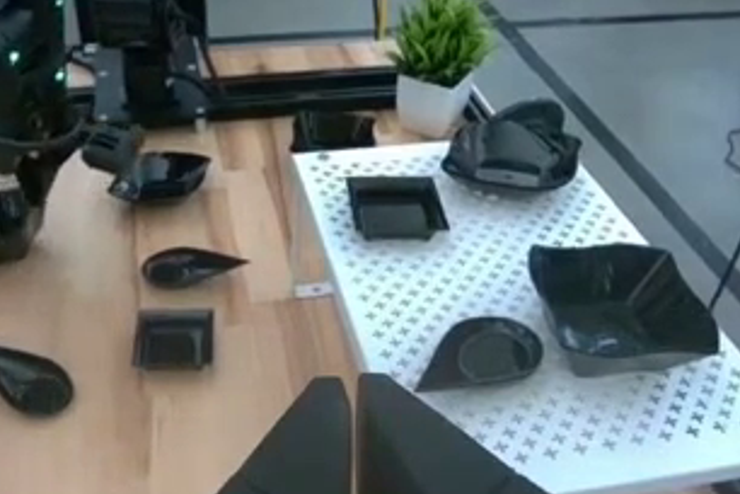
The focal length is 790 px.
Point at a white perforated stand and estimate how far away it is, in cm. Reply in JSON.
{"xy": [620, 437], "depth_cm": 40.7}
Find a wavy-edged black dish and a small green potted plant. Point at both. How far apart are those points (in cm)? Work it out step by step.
Wavy-edged black dish: at (632, 325), depth ≈ 43.2 cm
Small green potted plant: at (443, 25), depth ≈ 80.9 cm
Difference in the image plane ≈ 28.6 cm
Depth difference = 80.9 - 43.2 = 37.7 cm
Straight-line distance = sqrt(difference in the image plane^2 + depth difference^2) = sqrt(28.6^2 + 37.7^2) = 47.3 cm
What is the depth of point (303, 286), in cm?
69.5
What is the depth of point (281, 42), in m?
2.890
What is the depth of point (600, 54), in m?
3.050
